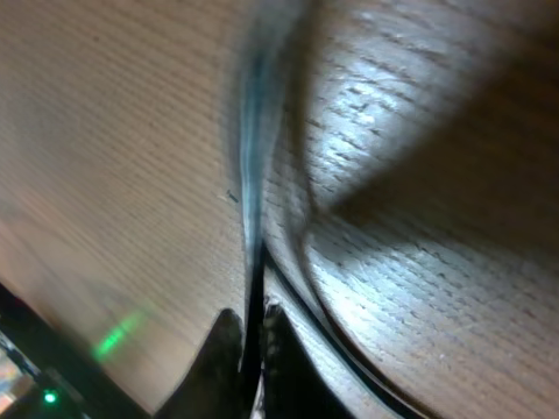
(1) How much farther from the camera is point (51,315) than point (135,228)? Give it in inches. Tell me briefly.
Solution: The depth gap between point (135,228) and the farther point (51,315) is 6.6 inches.
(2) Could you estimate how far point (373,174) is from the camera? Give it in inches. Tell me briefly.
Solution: The z-distance from the camera to point (373,174) is 3.2 inches.
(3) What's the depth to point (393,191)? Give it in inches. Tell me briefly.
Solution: The distance between the lens and point (393,191) is 3.2 inches.
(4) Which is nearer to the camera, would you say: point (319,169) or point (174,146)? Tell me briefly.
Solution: Checking point (319,169) against point (174,146), the one with less depth is point (319,169).
